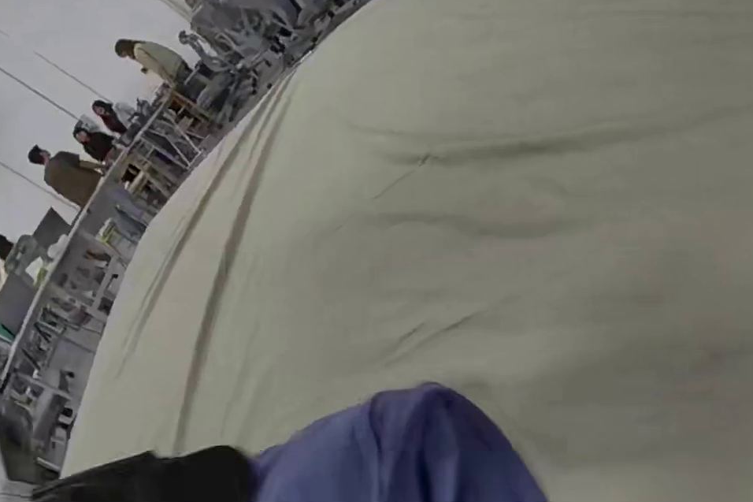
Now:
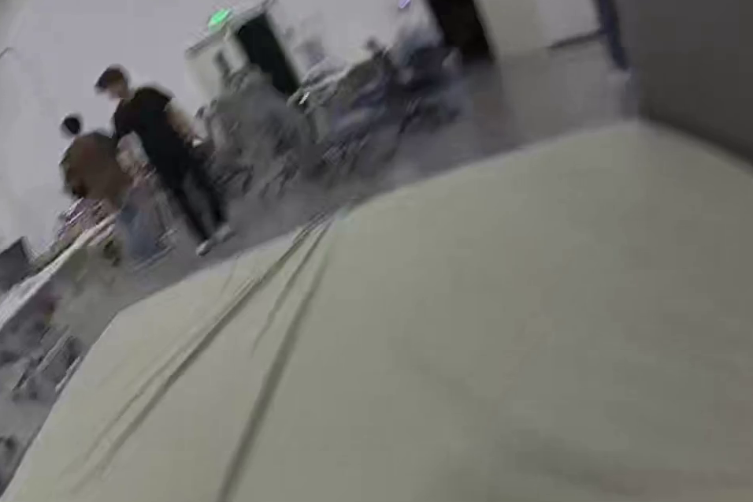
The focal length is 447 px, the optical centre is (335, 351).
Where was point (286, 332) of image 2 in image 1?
[260, 168]
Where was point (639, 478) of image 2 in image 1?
[596, 137]
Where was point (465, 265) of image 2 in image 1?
[407, 38]
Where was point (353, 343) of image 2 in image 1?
[310, 146]
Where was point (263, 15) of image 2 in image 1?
out of view
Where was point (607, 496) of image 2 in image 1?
[559, 166]
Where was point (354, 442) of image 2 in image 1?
[309, 224]
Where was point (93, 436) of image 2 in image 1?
[128, 334]
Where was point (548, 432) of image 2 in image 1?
[486, 131]
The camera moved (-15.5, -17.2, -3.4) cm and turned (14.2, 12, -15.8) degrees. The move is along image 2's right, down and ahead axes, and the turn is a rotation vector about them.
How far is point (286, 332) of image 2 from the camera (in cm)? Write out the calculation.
Match in image 1: (260, 168)
Lens distortion: too large to triangulate
Depth by eye ≈ 91.8 cm
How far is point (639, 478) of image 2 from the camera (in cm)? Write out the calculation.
Match in image 1: (596, 137)
Lens distortion: too large to triangulate
Depth by eye ≈ 39.3 cm
